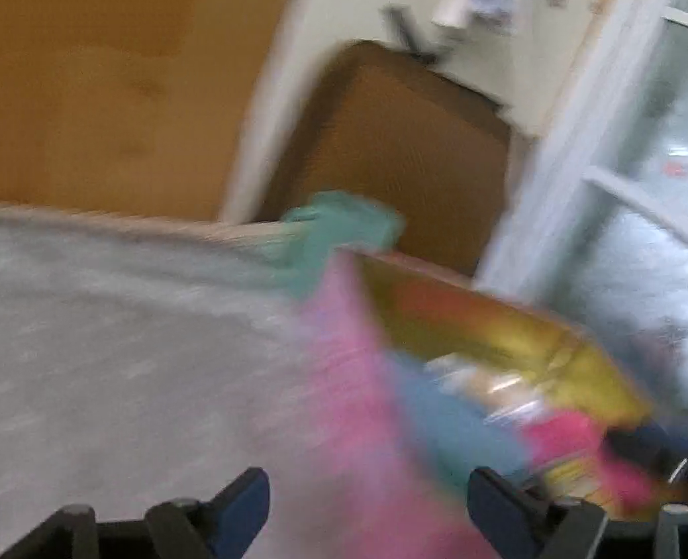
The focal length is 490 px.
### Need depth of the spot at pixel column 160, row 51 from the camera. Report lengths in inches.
13.2 inches or so.

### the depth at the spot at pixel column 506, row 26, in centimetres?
The depth is 41.5 centimetres.

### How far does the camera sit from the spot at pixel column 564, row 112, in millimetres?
Maybe 595 millimetres.

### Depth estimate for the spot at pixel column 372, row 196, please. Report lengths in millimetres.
It's roughly 482 millimetres from the lens.

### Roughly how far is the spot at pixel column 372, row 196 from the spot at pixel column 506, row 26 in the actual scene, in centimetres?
About 21.8 centimetres, straight-line.

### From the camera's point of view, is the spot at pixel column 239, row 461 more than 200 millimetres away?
Yes

